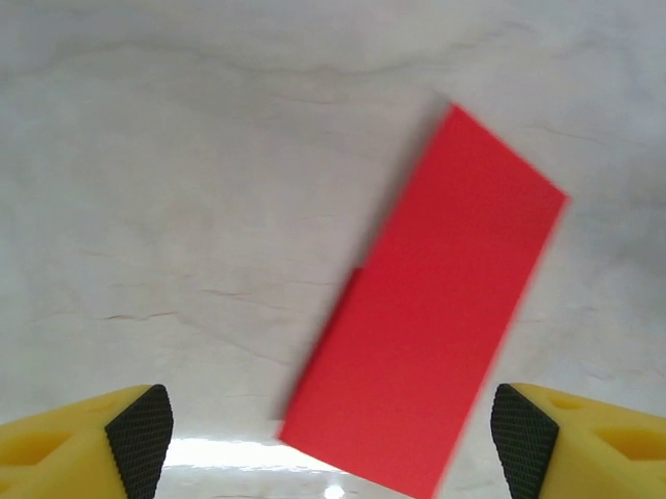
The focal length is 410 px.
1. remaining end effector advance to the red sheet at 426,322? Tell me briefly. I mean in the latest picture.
Something like 12 cm.
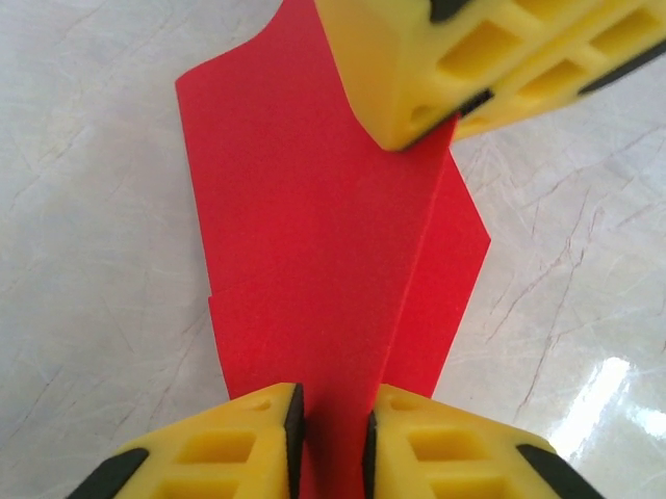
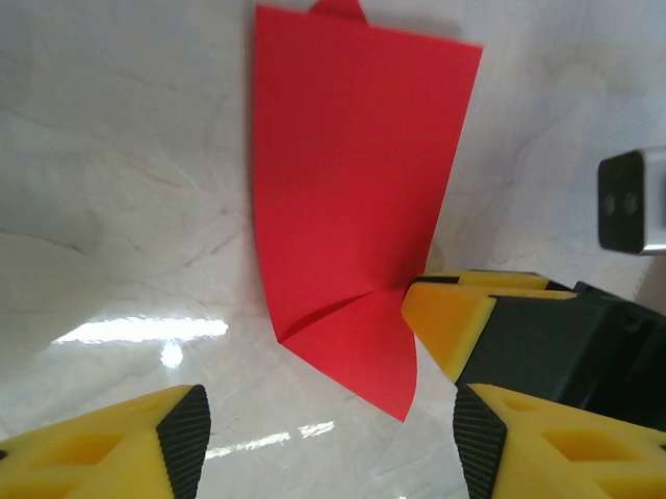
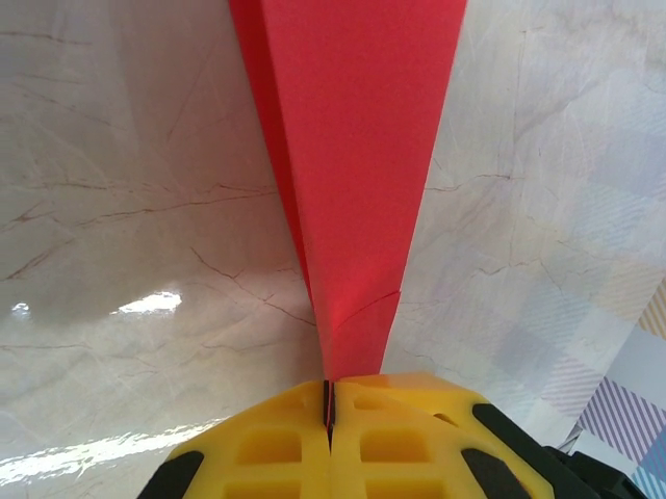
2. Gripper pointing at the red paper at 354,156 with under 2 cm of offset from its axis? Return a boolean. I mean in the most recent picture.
False
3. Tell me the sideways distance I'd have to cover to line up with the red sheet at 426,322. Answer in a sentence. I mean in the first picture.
I'd say 6 cm right.
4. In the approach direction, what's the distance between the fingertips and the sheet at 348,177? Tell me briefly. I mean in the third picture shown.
Approx. 7 cm.
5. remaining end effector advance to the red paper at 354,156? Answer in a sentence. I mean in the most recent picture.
The red paper at 354,156 is 5 cm ahead.
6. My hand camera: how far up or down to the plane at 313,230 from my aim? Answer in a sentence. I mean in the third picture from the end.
Move 2 cm up.
